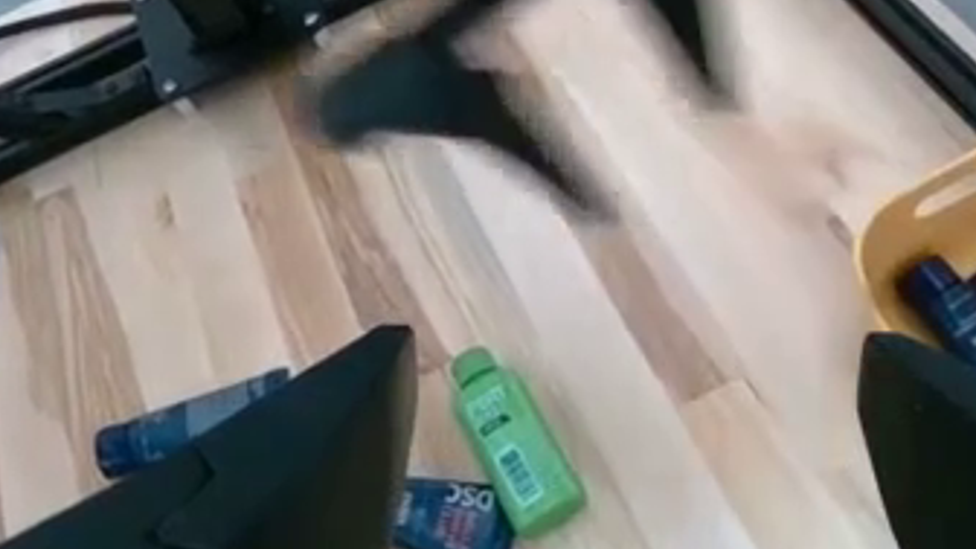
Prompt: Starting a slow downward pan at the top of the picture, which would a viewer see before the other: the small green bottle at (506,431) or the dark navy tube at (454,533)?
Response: the small green bottle

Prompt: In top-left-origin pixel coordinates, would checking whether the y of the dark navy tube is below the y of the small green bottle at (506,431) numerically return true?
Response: no

